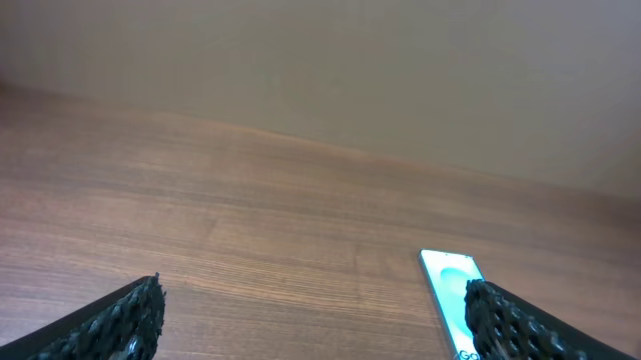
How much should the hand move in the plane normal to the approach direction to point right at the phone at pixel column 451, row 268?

15.0 centimeters right and 18.3 centimeters down.

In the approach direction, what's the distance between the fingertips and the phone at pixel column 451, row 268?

22.0 centimeters.

